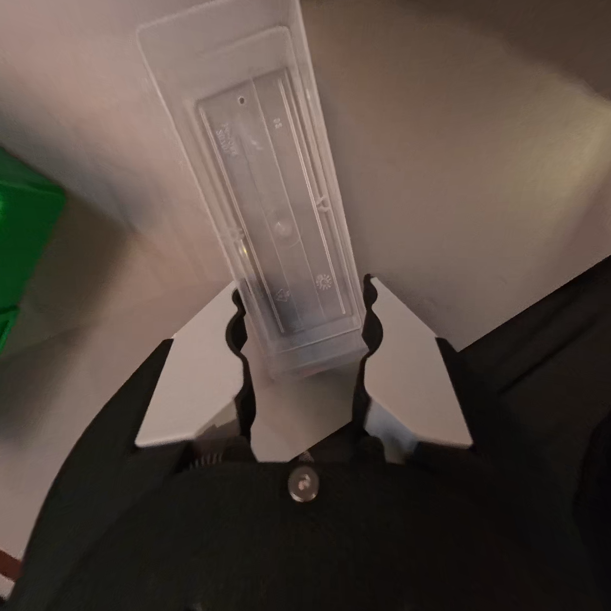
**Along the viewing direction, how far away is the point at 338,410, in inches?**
7

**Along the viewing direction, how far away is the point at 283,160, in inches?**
5

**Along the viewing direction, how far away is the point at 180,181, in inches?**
5

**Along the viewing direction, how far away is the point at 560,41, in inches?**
5

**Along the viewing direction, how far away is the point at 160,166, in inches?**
5

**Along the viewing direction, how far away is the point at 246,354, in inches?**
7

